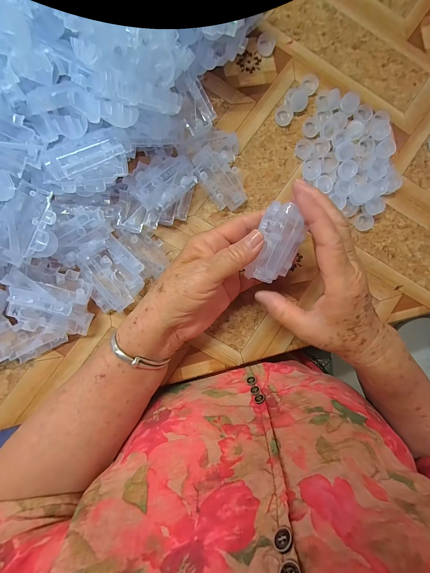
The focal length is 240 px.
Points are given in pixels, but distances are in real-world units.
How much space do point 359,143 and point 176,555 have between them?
1.370ft

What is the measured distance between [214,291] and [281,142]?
217 mm

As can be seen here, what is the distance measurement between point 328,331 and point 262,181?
185 millimetres

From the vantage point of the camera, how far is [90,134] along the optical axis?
0.198 meters

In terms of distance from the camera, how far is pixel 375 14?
312mm

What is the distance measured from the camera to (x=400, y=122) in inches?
12.33

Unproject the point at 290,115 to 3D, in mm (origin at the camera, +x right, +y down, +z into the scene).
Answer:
(90, -203, 290)

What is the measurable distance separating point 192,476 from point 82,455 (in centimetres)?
9.5

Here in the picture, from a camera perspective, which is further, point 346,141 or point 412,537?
point 346,141

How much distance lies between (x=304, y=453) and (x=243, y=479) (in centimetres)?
5.6

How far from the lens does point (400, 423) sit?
0.255m

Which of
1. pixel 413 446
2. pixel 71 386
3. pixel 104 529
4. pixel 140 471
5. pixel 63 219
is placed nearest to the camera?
pixel 104 529

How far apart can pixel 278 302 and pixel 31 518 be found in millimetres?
254

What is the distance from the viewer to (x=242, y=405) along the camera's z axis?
252 mm

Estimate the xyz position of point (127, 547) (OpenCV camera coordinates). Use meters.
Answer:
(-0.053, 0.159, 0.148)

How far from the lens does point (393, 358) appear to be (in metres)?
0.226

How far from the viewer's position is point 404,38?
1.044 ft

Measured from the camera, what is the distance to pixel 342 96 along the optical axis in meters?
0.293

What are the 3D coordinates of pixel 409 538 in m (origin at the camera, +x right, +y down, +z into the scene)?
(0.107, 0.139, 0.134)

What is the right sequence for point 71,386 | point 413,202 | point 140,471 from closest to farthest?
point 140,471, point 71,386, point 413,202

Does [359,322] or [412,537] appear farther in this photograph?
[359,322]

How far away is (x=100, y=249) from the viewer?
0.762 feet

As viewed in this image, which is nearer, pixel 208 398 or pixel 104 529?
pixel 104 529
